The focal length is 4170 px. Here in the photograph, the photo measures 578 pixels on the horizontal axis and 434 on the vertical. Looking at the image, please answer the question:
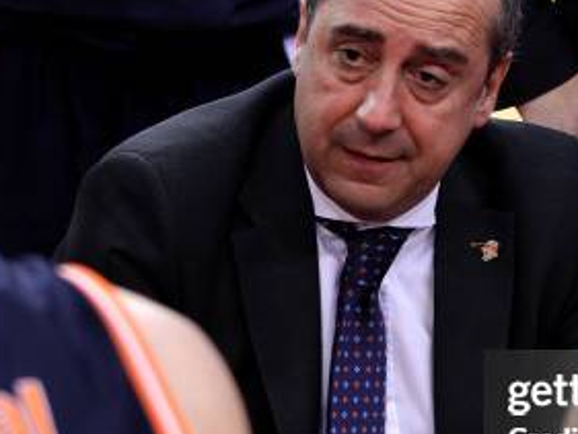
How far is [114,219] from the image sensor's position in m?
5.34

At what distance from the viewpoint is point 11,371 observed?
10.3 ft

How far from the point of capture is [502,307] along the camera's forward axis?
18.1ft

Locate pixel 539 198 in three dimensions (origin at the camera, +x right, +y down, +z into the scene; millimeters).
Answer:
(342, -25, 5691)

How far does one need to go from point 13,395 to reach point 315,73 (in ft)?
7.97

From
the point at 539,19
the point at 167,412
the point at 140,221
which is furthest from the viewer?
the point at 539,19

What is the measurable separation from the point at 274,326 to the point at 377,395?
0.17m

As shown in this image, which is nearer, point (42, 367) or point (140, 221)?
point (42, 367)

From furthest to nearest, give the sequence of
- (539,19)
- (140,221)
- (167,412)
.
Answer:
(539,19), (140,221), (167,412)

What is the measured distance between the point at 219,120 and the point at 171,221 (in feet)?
1.02

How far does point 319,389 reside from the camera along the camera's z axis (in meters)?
5.27

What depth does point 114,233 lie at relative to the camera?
5.32 metres

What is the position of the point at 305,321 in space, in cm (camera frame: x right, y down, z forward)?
(2, 13, 533)

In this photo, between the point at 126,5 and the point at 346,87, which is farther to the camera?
the point at 126,5

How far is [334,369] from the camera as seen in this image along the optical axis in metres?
5.34

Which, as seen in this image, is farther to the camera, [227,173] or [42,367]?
[227,173]

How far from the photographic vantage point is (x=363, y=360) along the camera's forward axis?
536cm

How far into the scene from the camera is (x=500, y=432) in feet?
17.4

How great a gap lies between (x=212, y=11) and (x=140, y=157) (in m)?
1.31

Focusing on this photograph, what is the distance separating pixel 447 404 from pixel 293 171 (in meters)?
0.38

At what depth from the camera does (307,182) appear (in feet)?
18.2

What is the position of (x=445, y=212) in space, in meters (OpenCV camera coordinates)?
(0.21, -0.01, 5.65)

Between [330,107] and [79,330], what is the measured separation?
7.55 ft
